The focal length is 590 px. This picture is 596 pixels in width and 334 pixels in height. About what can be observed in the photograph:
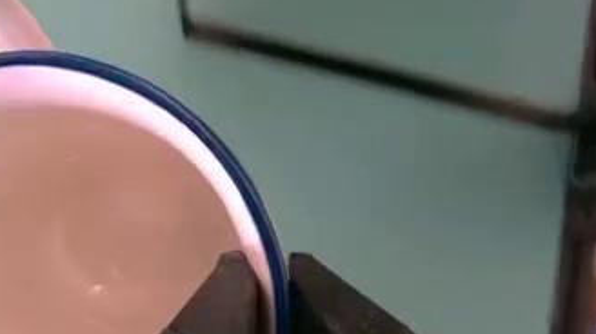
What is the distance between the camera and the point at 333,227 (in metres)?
0.298

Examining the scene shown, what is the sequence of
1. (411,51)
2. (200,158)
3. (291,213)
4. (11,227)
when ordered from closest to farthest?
(200,158) → (11,227) → (291,213) → (411,51)

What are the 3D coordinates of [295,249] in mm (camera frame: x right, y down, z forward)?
(-2, 41, 293)

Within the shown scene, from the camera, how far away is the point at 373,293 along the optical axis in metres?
0.295

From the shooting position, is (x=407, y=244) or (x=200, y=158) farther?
(x=407, y=244)

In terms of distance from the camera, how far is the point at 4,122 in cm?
10.6

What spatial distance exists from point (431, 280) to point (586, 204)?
0.277ft

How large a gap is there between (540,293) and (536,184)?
5.6 centimetres

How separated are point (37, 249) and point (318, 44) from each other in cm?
22.3

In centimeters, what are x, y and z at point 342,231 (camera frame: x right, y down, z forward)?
(2.1, 3.2, 29.9)

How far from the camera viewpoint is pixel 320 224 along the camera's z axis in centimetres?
29.8

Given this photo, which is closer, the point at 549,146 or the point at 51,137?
the point at 51,137

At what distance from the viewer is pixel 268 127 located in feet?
0.995

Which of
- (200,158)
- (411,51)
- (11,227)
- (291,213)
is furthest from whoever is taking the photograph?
(411,51)

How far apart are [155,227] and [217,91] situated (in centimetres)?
18.9

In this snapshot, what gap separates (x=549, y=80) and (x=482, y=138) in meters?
0.052

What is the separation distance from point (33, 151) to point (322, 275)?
0.204 feet

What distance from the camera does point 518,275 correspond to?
31.1 centimetres

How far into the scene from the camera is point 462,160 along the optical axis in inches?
12.55

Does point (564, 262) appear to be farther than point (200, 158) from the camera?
Yes

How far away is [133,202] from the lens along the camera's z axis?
120 mm

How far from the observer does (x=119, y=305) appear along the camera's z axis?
0.409 ft

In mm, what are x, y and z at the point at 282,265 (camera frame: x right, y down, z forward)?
(-3, 16, 95)
